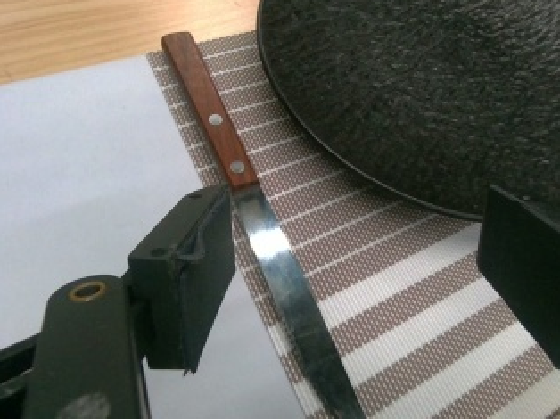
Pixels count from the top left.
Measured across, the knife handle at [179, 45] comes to 0.013 m.
